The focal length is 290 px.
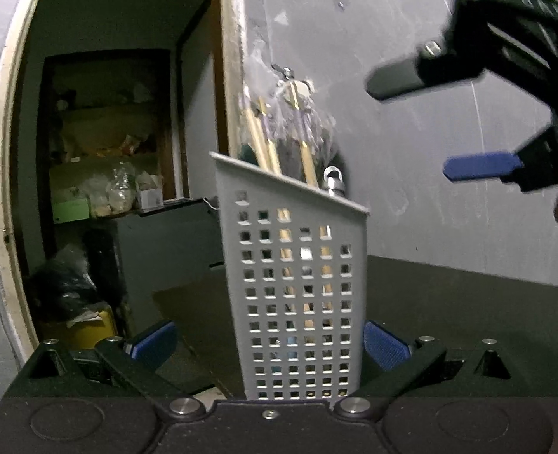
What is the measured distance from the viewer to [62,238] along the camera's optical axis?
1.483 metres

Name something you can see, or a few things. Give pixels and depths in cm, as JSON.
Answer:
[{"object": "grey perforated plastic utensil caddy", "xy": [298, 295], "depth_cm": 14.8}, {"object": "dark tabletop", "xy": [461, 314], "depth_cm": 29.8}]

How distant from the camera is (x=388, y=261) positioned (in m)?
0.585

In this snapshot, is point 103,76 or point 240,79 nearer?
point 240,79

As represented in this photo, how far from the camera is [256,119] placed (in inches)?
9.98

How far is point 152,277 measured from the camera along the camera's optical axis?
104.9 centimetres

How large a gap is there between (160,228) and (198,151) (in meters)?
0.713

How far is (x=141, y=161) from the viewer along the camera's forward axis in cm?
183.6

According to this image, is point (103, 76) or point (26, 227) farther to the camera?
point (103, 76)

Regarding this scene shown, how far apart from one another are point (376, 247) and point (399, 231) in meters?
0.077

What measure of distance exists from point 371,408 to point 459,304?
0.360m

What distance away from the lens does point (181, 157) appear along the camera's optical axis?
1.826 meters

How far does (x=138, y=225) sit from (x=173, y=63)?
1.453 metres

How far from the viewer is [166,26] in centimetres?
167.4

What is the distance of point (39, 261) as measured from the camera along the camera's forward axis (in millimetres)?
1342

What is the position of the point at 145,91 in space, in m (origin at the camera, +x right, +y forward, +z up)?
(-0.952, 1.798, 1.004)

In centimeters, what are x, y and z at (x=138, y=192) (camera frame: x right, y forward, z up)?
(-94.4, 179.9, 24.4)

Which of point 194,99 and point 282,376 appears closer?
point 282,376
